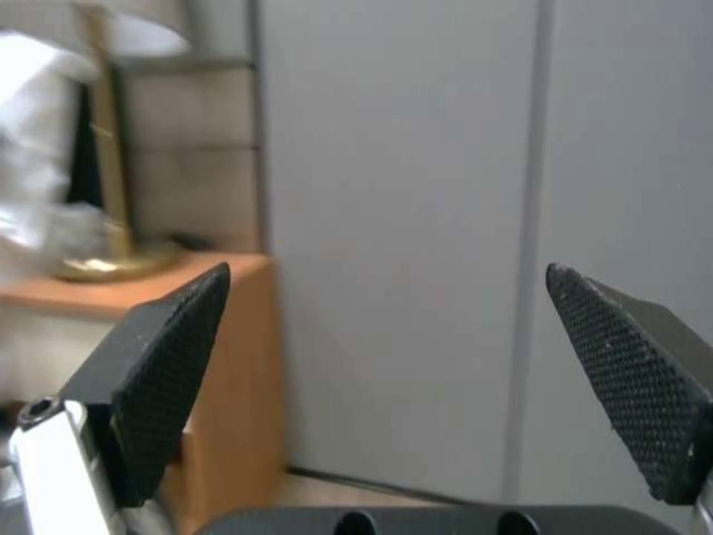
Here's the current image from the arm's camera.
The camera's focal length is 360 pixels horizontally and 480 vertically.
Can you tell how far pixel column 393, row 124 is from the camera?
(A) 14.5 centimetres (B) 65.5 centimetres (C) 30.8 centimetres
B
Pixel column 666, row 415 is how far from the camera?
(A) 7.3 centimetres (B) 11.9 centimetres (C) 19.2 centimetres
A
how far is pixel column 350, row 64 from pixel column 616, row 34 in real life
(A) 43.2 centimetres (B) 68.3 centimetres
A
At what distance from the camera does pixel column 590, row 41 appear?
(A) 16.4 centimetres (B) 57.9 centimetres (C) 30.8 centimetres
B
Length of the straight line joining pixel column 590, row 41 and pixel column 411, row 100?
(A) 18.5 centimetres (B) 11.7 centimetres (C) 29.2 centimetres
C
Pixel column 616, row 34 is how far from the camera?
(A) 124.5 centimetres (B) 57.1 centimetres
B
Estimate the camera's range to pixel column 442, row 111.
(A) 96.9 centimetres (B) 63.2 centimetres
B
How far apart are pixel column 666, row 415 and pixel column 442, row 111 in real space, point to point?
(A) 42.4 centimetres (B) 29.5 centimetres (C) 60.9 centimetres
C
